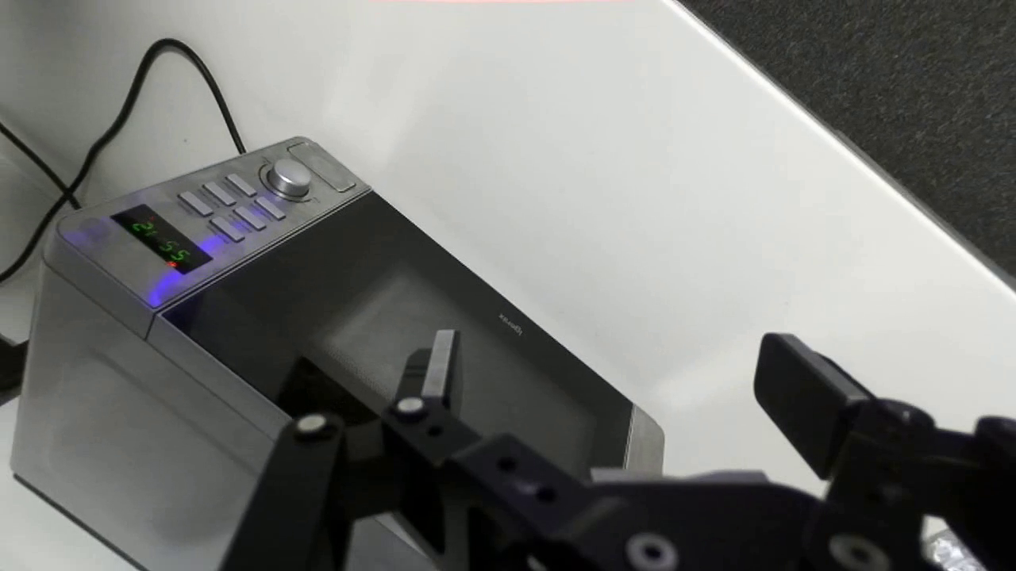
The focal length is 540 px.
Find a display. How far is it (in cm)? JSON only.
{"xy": [143, 223], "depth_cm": 33.7}
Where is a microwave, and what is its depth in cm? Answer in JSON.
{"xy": [248, 290], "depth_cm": 35.2}
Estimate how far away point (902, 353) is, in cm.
44.5
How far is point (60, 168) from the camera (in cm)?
64.1
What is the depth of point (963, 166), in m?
1.189
